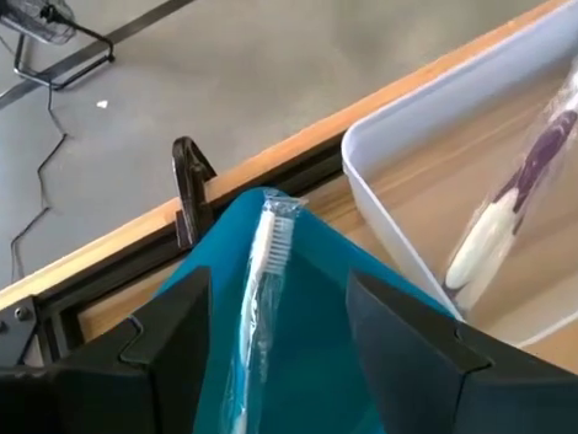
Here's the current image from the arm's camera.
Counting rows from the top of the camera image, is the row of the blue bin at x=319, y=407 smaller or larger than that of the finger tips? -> Larger.
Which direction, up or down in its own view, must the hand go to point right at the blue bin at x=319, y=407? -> down
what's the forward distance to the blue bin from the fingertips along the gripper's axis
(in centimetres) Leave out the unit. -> 7.8
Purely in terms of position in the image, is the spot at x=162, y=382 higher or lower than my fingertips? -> Lower.
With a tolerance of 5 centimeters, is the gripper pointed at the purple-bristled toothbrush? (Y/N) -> N.
